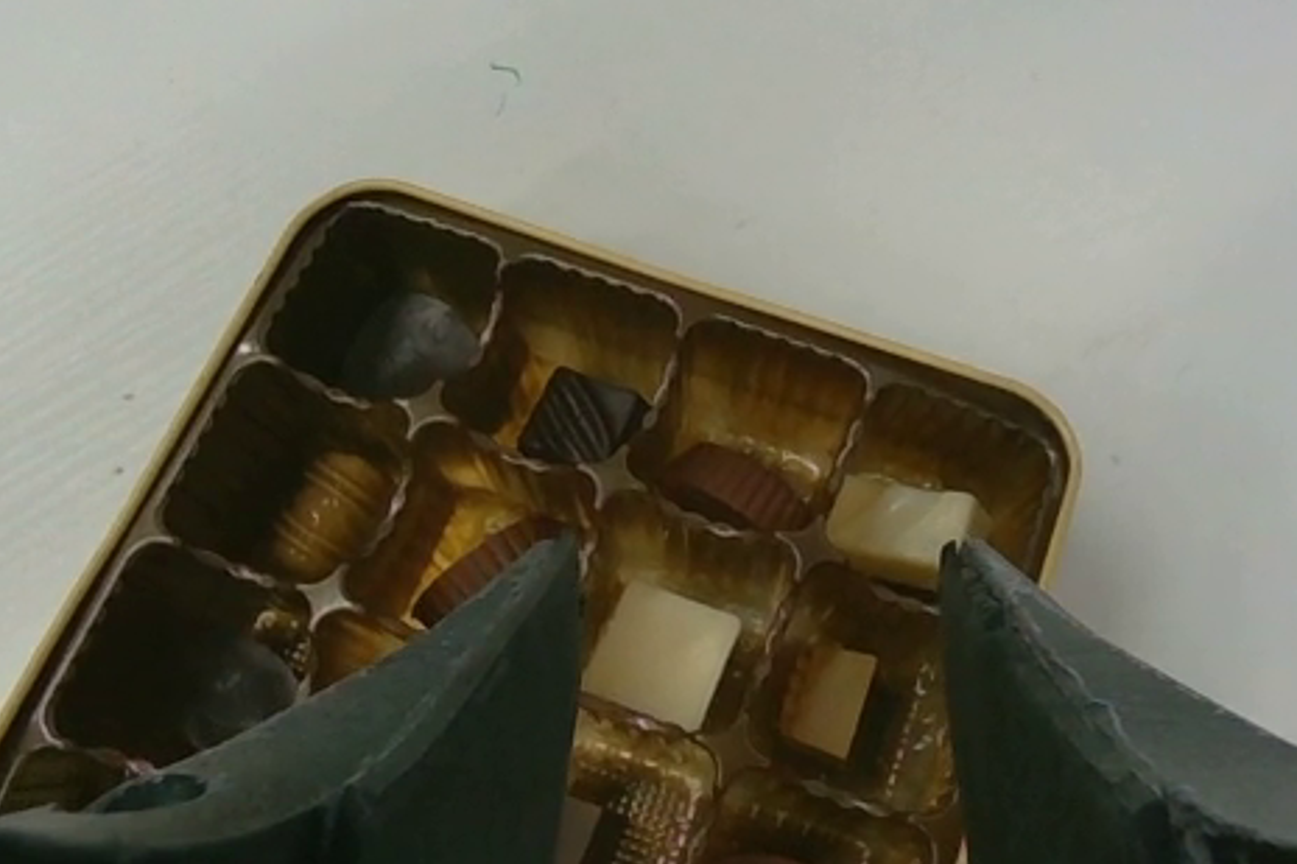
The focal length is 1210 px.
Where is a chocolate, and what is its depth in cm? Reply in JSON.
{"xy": [722, 485], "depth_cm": 26.8}
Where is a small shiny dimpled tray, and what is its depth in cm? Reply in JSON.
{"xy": [476, 392], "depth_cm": 26.8}
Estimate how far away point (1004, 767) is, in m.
0.11
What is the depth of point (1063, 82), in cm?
35.2
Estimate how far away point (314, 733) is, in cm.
8.7
